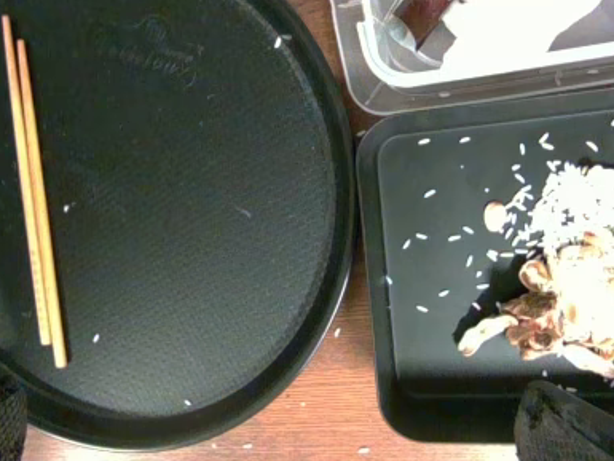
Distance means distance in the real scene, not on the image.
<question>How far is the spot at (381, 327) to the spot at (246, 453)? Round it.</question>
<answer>14 cm.</answer>
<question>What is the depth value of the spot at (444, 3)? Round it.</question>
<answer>27 cm.</answer>
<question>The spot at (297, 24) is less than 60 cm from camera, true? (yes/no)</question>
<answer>Yes.</answer>
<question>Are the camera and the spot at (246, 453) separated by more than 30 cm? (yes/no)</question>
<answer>Yes.</answer>
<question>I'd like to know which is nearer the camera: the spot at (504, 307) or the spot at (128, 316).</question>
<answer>The spot at (504, 307).</answer>
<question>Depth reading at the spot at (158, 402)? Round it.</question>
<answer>37 cm.</answer>
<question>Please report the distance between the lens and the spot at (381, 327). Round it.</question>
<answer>33 cm.</answer>
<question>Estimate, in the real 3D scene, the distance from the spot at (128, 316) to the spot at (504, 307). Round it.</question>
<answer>25 cm.</answer>
